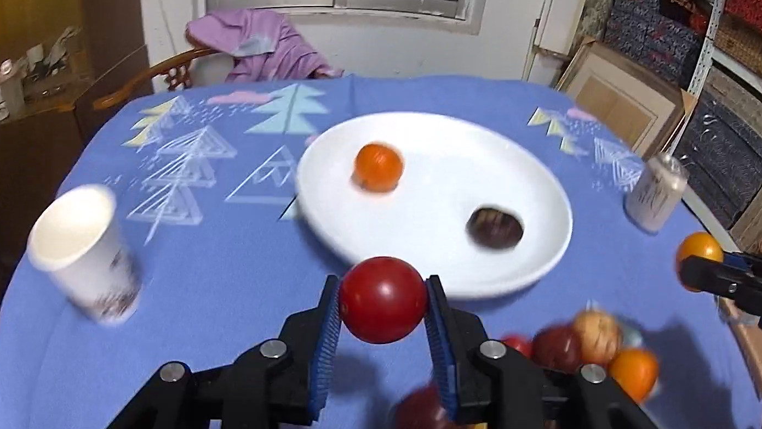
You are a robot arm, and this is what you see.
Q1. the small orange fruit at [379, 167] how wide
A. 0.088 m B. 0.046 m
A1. B. 0.046 m

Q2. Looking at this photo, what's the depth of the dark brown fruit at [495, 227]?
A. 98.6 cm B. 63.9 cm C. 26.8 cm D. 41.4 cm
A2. C. 26.8 cm

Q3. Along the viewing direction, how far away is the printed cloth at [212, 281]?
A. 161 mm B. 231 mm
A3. B. 231 mm

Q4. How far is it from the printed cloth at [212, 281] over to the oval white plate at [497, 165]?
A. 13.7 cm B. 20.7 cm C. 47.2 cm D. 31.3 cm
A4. D. 31.3 cm

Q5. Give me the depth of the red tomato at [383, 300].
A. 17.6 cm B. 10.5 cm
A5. B. 10.5 cm

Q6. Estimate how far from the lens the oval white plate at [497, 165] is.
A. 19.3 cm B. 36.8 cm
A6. B. 36.8 cm

